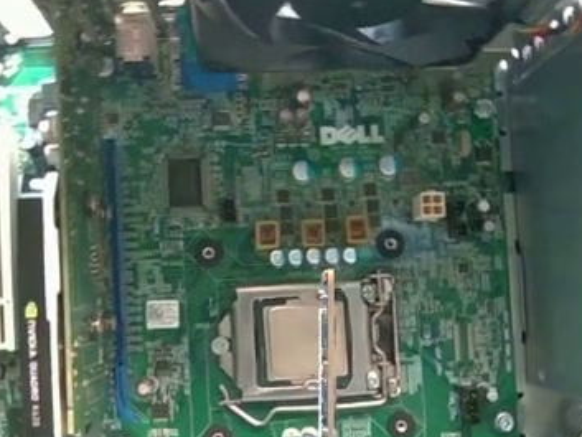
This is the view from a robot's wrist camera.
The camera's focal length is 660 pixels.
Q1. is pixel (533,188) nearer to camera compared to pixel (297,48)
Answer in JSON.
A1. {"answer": false}

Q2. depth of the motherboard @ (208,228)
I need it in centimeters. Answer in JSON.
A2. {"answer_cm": 26.9}

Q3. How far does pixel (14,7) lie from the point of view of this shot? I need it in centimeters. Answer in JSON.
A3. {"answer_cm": 24.3}

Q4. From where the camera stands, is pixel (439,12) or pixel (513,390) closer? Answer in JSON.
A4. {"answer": "pixel (439,12)"}

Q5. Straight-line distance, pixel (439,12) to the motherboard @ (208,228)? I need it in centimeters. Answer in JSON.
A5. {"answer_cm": 12.1}

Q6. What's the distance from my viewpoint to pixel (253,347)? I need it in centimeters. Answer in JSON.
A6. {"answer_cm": 25.9}

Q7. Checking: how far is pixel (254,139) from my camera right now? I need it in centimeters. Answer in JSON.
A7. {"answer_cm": 27.5}

